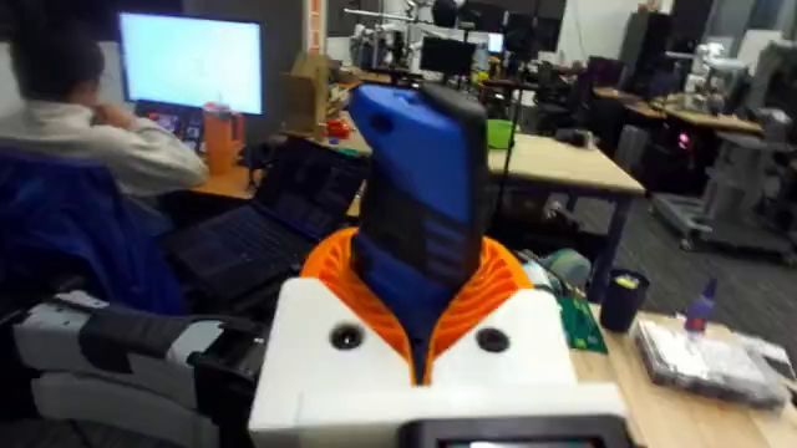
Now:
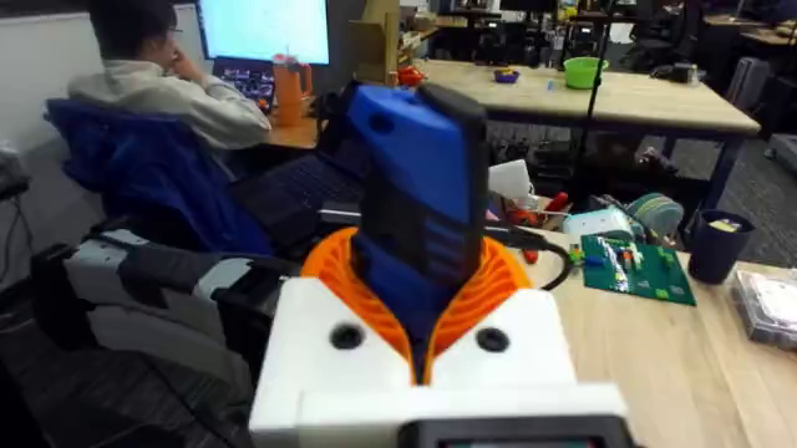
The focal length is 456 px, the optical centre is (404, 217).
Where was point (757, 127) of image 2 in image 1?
[642, 188]
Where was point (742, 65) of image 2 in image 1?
[626, 132]
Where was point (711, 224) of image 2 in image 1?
[617, 280]
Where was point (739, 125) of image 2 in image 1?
[627, 185]
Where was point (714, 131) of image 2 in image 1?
[608, 191]
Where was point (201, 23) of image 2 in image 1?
[123, 64]
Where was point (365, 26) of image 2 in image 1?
[295, 78]
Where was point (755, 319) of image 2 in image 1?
[655, 364]
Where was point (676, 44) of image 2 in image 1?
[572, 110]
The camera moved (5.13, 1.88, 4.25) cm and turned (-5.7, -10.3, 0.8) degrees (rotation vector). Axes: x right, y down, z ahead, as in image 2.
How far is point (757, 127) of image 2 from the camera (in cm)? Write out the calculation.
Match in image 1: (642, 188)
Lens distortion: small
With the camera's turn undone = (642, 188) rotated by (5.7, 10.3, -0.8) degrees = (762, 131)
Disparity in x = 762 − 757 = 5 px, too small to triangulate
Depth ≈ 184.6 cm
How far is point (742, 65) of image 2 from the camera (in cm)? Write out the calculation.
Match in image 1: (626, 132)
Lens distortion: small
With the camera's turn undone = (626, 132) rotated by (5.7, 10.3, -0.8) degrees = (745, 67)
Disparity in x = 745 − 742 = 3 px, too small to triangulate
Depth ≈ 425.1 cm
